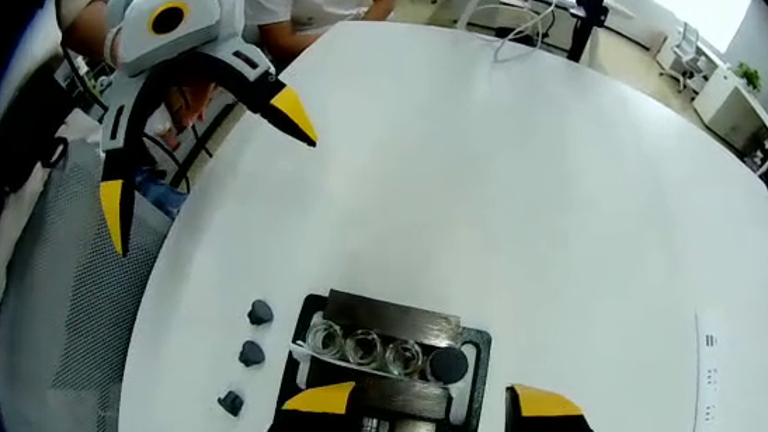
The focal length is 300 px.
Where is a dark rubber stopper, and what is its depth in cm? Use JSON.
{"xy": [260, 314], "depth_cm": 18.7}
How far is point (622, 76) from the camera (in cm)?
230.0
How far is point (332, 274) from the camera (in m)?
0.220
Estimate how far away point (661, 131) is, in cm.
37.5
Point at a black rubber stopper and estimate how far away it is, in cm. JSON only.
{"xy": [447, 363], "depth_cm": 13.9}
